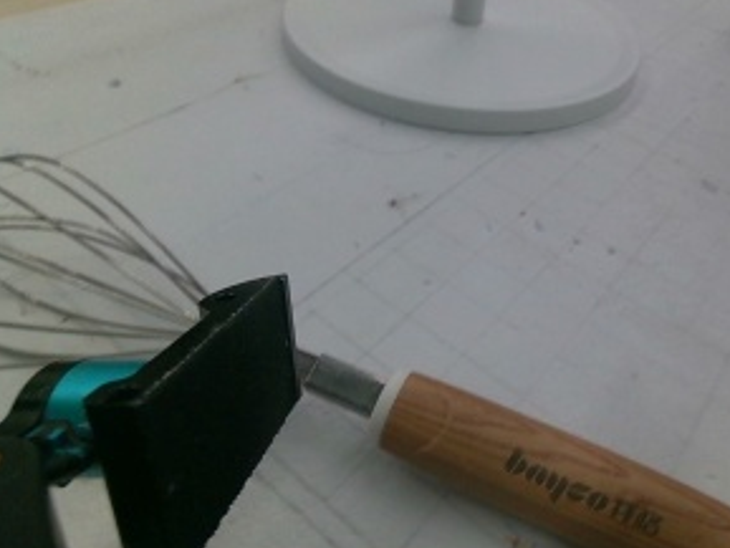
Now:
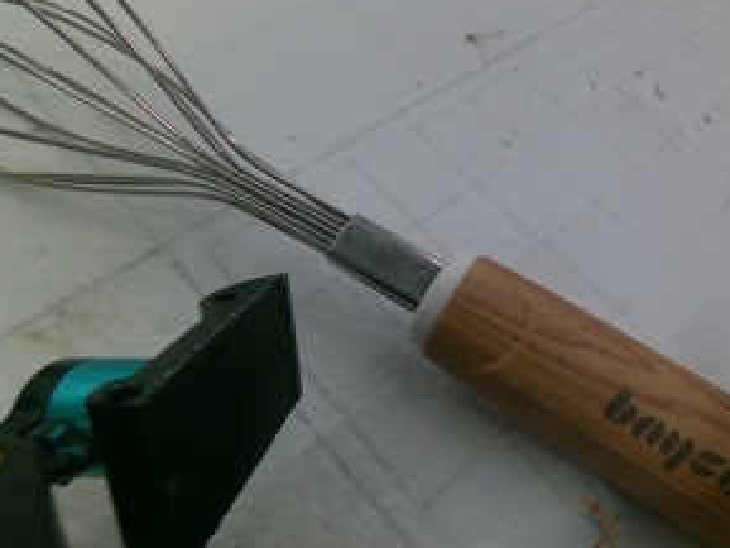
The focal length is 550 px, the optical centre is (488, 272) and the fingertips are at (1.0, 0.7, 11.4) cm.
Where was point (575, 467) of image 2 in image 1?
[499, 515]
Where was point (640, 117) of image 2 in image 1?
[525, 247]
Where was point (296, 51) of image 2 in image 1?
[262, 231]
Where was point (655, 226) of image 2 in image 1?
[543, 328]
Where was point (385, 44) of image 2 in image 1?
[328, 216]
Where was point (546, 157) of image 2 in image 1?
[458, 288]
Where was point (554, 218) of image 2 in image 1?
[468, 334]
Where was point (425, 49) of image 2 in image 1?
[359, 216]
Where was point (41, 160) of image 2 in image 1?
[70, 345]
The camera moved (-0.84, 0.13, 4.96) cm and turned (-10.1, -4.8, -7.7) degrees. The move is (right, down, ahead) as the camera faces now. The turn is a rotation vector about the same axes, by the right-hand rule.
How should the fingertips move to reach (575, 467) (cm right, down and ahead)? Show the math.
Same point in image 1: (499, 515)
Lens distortion: small
Without the rotation = (499, 515) rotated by (10.1, 4.8, 7.7) degrees = (519, 409)
Shift in y = 409 - 467 = -58 px
Pixels from centre = 409 - 272 = 137 px
Depth = (focal length * move down - pixels from centre * move ahead) / shift = (550 * 0.13 - 137 * 4.96) / (-58) = (71.5 - 679.52) / (-58) = -608.02 / (-58) = 10.5 cm
Right of the camera = (x - centre x) * depth / focal length = (575 - 488) * 10.5 / 550 = 1.7 cm
Down from the camera = (y - centre y) * depth / focal length = (467 - 272) * 10.5 / 550 = 3.7 cm
From the fingertips = (right, down, depth) - fingertips = (1.7, 3.7, 10.5) - (1.0, 0.7, 11.4) = (0.7, 3.0, -0.9) cm
Would closing now pinch that exact spot? no
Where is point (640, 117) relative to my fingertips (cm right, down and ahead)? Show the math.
Same point in image 1: (525, 247)
Lens distortion: small
Without the rotation = (525, 247) rotated by (10.1, 4.8, 7.7) degrees = (583, 156)
Shift in x = 583 - 640 = -57 px
Pixels from centre = 583 - 488 = 95 px
Depth = (focal length * move right - pixels from centre * move ahead) / shift = (550 * (-0.84) - 95 * 4.96) / (-57) = (-462 - 471.2) / (-57) = -933.2 / (-57) = 16.4 cm
Right of the camera = (x - centre x) * depth / focal length = (640 - 488) * 16.4 / 550 = 4.5 cm
Down from the camera = (y - centre y) * depth / focal length = (117 - 272) * 16.4 / 550 = -4.6 cm
From the fingertips = (right, down, depth) - fingertips = (4.5, -4.6, 16.4) - (1.0, 0.7, 11.4) = (3.5, -5.3, 5.0) cm
Would closing now pinch that exact spot? no
